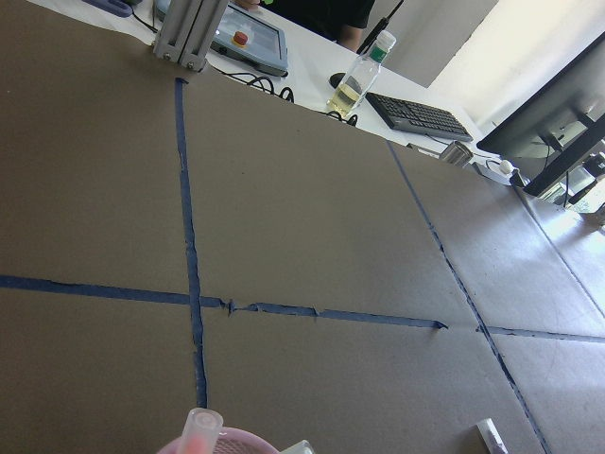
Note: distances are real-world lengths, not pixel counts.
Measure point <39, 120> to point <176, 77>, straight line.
9 inches.
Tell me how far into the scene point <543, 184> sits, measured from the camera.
45 inches.
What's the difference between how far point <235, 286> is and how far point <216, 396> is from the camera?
3 inches.
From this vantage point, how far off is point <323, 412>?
15 inches.
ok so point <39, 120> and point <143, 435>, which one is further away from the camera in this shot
Point <39, 120>.
